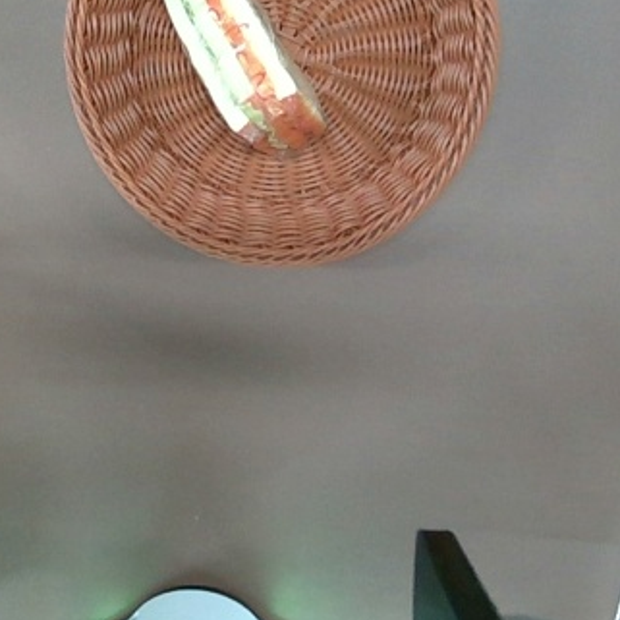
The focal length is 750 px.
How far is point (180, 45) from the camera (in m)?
0.545
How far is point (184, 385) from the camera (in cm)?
65.7
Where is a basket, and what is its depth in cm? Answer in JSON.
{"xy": [406, 118], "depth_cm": 55.3}
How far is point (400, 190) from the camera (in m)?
0.547
